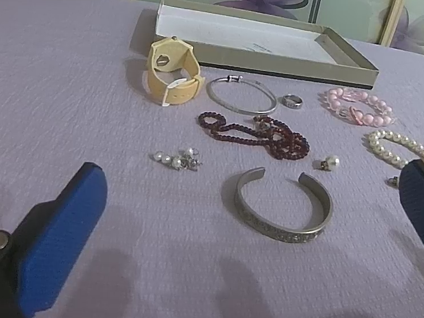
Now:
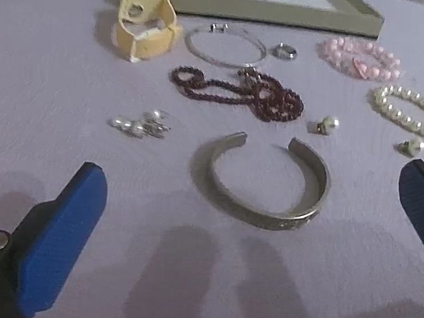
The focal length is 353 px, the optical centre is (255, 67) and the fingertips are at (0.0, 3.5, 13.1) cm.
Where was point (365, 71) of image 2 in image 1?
[361, 118]
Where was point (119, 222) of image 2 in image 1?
[166, 235]
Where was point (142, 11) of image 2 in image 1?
[168, 62]
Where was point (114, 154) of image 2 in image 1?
[158, 183]
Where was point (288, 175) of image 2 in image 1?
[298, 202]
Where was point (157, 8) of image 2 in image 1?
[181, 59]
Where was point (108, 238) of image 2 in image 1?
[158, 248]
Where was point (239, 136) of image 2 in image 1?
[259, 170]
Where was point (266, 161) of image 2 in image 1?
[280, 190]
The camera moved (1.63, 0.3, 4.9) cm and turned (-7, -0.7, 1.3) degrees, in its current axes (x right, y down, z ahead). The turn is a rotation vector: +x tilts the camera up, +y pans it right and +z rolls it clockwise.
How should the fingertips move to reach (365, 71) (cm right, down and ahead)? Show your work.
Same point in image 1: (361, 118)
Lens distortion: small
Corrected for the turn = (361, 118) rotated by (7, 0.7, -1.3) degrees = (365, 72)
Disparity in y = 72 − 71 = 1 px, too small to triangulate
Depth ≈ 31.6 cm
Right of the camera ≈ 10.2 cm
Down from the camera ≈ 0.3 cm
Offset = (right, down, depth) − fingertips = (10.2, 0.3, 31.6) − (0.0, 3.5, 13.1) = (10.2, -3.2, 18.5) cm
Between the fingers? no
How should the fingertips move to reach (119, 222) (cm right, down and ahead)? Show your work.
Same point in image 1: (166, 235)
Lens distortion: too large to triangulate
Depth ≈ 14.3 cm
Right of the camera ≈ -6.3 cm
Down from the camera ≈ 7.2 cm
Offset = (right, down, depth) − fingertips = (-6.3, 7.2, 14.3) − (0.0, 3.5, 13.1) = (-6.3, 3.7, 1.2) cm
Between the fingers? no
